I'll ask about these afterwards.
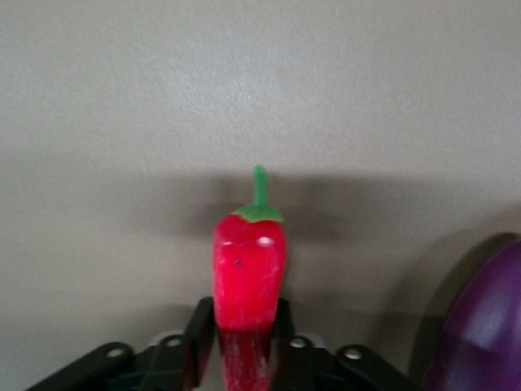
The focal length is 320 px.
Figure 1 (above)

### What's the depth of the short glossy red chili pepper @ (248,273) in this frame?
The short glossy red chili pepper @ (248,273) lies at roughly 11.8 cm from the camera.

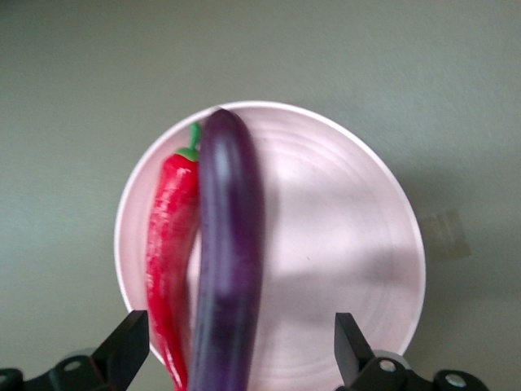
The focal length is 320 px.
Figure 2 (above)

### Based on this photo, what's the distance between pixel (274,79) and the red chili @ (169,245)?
The distance separating pixel (274,79) and the red chili @ (169,245) is roughly 12.8 cm.

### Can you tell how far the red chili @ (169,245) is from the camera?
The distance from the camera to the red chili @ (169,245) is 20.6 cm.

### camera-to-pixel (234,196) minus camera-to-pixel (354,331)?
The distance from the camera to pixel (234,196) minus the distance to pixel (354,331) comes out to 4.4 cm.

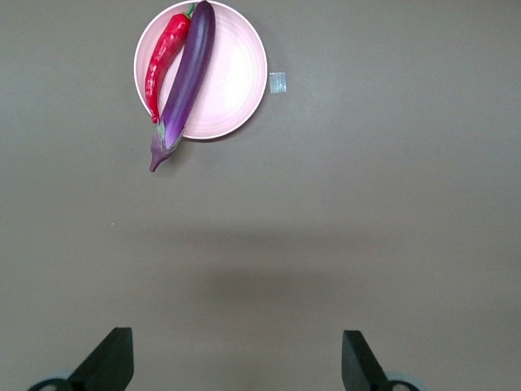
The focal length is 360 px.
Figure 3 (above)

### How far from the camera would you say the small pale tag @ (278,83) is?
The camera sees the small pale tag @ (278,83) at a depth of 54.9 cm.

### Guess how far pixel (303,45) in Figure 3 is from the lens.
The distance from the camera to pixel (303,45) in Figure 3 comes out to 54.1 cm.

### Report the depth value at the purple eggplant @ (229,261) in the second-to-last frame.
The distance from the camera to the purple eggplant @ (229,261) in the second-to-last frame comes out to 17.7 cm.

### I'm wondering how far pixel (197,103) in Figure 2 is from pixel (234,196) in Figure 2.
distance from pixel (234,196) in Figure 2 to pixel (197,103) in Figure 2 is roughly 8.7 cm

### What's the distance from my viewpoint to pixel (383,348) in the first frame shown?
The range from the camera to pixel (383,348) in the first frame shown is 16.0 cm.

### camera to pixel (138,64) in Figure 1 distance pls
The depth of pixel (138,64) in Figure 1 is 14.3 cm.

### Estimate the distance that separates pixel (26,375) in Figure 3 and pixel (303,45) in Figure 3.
Taking depth into account, pixel (26,375) in Figure 3 and pixel (303,45) in Figure 3 are 73.7 cm apart.

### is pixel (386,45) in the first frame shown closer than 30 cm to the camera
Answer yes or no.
yes

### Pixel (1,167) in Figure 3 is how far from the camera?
The distance from the camera to pixel (1,167) in Figure 3 comes out to 58.3 cm.

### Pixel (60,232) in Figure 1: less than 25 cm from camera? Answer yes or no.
yes

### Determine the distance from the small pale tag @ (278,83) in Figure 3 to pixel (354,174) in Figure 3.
The segment joining the small pale tag @ (278,83) in Figure 3 and pixel (354,174) in Figure 3 has a length of 18.4 cm.

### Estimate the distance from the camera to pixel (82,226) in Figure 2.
The distance from the camera to pixel (82,226) in Figure 2 comes out to 26.3 cm.

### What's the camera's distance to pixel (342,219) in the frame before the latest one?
From where the picture was taken, pixel (342,219) in the frame before the latest one is about 19.3 cm away.

